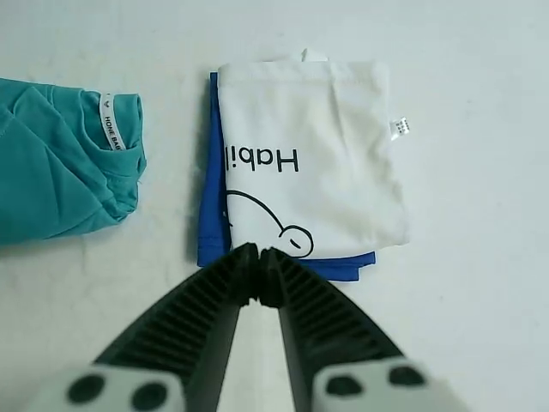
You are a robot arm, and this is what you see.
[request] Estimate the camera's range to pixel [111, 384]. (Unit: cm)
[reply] approximately 7.1 cm
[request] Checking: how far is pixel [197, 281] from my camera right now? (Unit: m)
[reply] approximately 0.111 m
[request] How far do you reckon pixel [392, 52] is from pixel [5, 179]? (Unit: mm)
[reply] approximately 353 mm
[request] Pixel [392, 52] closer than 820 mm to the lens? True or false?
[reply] true
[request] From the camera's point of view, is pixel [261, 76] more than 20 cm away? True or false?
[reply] true
